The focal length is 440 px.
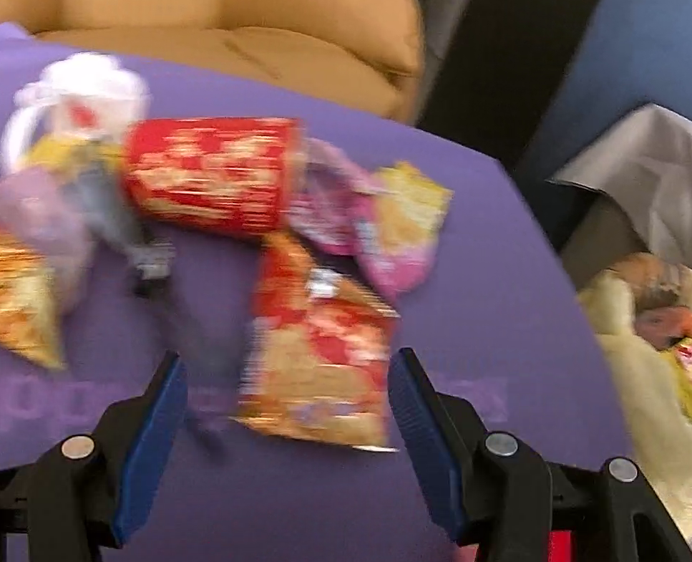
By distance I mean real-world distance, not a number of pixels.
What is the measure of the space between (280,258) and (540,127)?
1.766ft

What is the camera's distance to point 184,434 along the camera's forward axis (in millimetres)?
152

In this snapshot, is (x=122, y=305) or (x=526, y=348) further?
(x=526, y=348)

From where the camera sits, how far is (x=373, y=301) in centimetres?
21.5

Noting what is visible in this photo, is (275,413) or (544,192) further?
(544,192)

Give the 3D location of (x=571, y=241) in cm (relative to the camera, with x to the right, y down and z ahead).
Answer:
(40.3, -6.3, 70.7)

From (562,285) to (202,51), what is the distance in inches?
20.46

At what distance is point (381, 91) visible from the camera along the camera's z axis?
53.9 cm

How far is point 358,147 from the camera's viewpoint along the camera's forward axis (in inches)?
13.54

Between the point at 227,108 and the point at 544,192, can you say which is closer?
the point at 227,108

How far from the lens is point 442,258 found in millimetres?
284

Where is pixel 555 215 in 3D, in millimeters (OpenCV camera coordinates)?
(358, -105, 680)

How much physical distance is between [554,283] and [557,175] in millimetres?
386

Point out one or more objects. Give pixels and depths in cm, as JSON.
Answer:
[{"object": "red-and-orange snack bag", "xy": [319, 351], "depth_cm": 17.1}, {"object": "white mug", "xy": [90, 100], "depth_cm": 17.7}, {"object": "red paper cup", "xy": [212, 182], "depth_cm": 18.3}, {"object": "pink-and-yellow wrapper", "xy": [383, 222], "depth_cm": 25.7}]

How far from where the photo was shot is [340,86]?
0.518 m

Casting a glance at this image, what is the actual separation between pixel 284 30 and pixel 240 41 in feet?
0.247

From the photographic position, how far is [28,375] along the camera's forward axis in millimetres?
136
